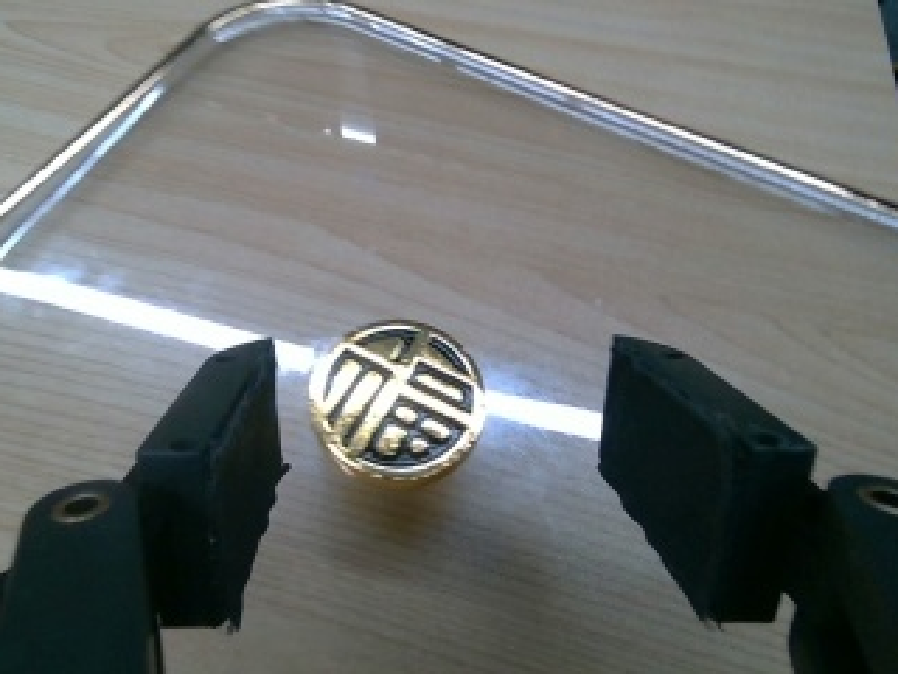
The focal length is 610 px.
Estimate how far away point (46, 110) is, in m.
0.193
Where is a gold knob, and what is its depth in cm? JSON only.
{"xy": [397, 402], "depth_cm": 11.2}
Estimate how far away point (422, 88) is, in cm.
19.8
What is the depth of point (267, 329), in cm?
15.5
